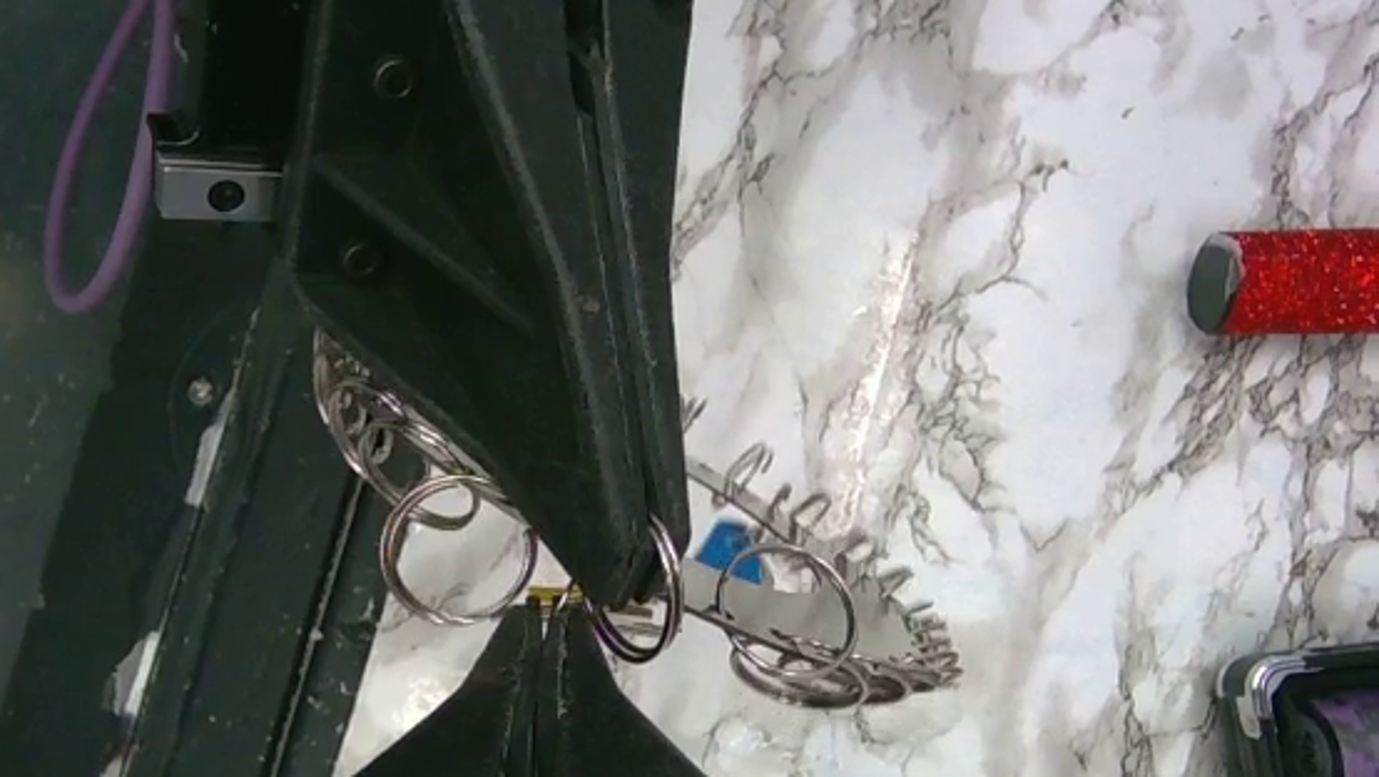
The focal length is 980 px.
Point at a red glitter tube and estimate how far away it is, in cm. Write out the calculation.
Position in the image: (1260, 282)
Endpoints: (1282, 233), (1284, 332)
Apparent span = sqrt((1284 - 1282)^2 + (332 - 233)^2) = 99 px
Physical span: about 3.6 cm
Depth = focal length * physical span / apparent span = 980 * 3.6 / 99 = 35.6 cm
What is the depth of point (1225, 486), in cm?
38.2
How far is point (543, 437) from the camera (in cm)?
13.4
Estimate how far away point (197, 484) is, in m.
0.428
